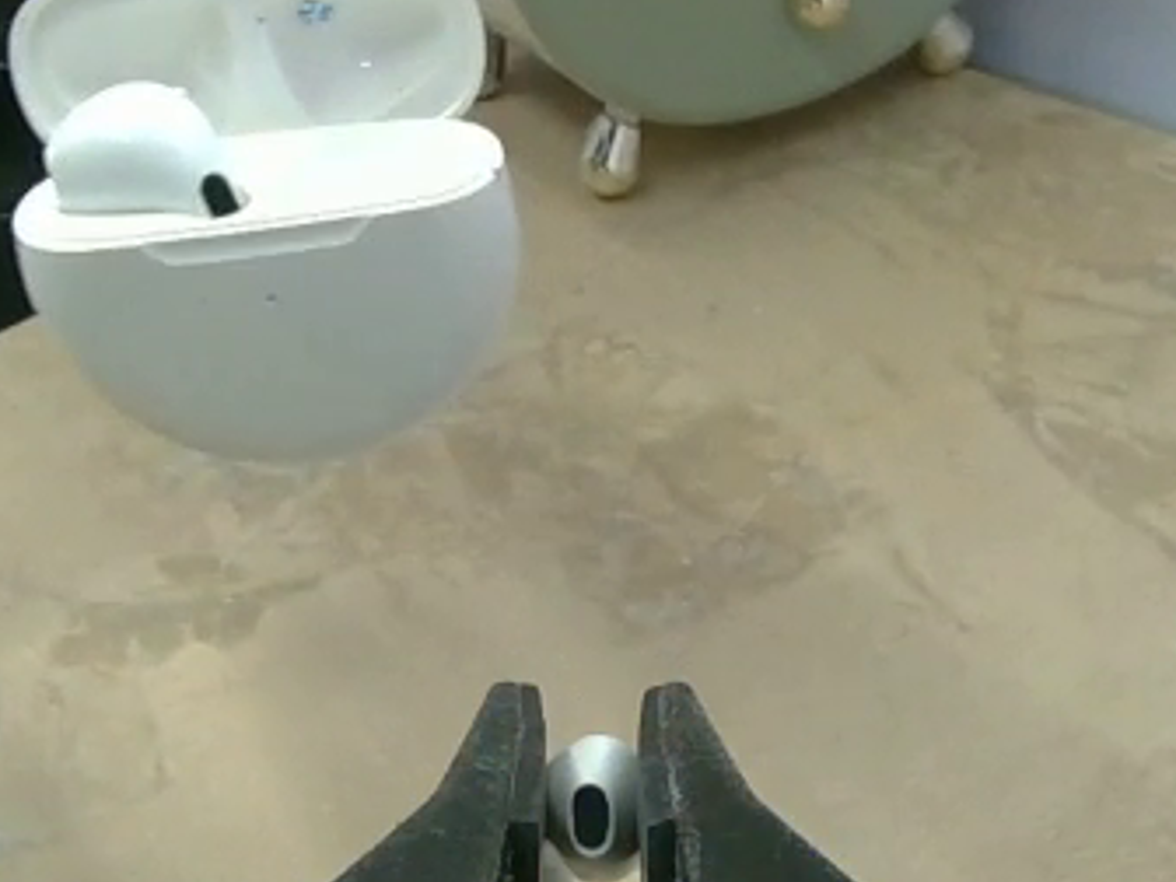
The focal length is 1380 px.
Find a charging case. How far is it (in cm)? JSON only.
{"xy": [285, 330], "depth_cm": 13.3}
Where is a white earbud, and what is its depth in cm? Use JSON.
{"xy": [131, 148], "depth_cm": 12.7}
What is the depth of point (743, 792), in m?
0.110
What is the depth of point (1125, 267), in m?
0.437
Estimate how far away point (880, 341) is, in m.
0.424
